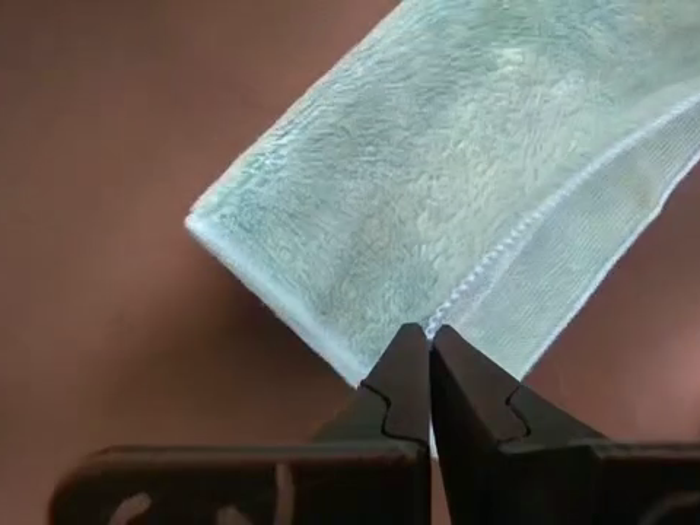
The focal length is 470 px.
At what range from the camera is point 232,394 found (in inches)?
6.75

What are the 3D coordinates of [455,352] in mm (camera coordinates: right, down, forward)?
(20, 17, 88)

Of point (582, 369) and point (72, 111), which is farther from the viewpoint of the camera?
point (582, 369)

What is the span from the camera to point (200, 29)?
0.556 ft

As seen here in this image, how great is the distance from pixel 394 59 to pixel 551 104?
66 mm

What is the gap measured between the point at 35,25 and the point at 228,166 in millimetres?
73

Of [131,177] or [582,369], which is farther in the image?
[582,369]

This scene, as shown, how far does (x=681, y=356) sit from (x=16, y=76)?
0.285m

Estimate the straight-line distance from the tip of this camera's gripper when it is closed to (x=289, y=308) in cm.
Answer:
6.6

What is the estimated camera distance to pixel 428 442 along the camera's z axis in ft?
0.200

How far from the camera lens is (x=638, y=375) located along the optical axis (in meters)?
0.203

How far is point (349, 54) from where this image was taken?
17.2cm

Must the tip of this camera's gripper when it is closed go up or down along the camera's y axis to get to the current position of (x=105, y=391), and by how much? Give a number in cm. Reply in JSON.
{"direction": "down", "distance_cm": 2.3}

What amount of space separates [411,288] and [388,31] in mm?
94

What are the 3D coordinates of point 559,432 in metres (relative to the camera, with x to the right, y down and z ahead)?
(0.027, 0.022, 0.058)

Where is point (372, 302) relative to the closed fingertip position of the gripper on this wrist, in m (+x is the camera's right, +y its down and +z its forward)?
(-0.010, -0.006, 0.059)

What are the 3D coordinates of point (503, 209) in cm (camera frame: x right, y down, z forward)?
(5.9, -2.0, 17.8)

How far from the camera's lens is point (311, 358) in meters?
0.176

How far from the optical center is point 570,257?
7.40 inches

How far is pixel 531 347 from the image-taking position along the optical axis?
18.7 cm

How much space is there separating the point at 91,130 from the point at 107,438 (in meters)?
0.103

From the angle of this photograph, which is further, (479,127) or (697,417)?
(697,417)

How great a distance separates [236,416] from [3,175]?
0.110m

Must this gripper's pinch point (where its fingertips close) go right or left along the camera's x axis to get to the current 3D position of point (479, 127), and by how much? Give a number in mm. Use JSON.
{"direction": "right", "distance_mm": 31}

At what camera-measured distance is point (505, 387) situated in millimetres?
72
